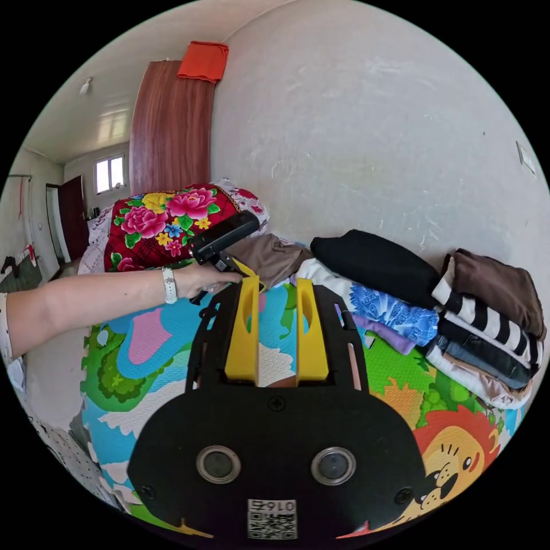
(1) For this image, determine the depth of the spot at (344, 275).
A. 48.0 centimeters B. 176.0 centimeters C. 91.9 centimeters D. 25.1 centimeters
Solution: A
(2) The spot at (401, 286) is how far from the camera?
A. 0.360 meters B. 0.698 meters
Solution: A
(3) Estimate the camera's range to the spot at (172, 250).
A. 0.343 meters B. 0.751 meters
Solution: B
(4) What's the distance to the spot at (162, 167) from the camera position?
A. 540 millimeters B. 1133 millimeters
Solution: B
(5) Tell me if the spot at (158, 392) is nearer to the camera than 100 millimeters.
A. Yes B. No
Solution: B
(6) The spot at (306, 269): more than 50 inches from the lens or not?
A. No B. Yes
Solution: A
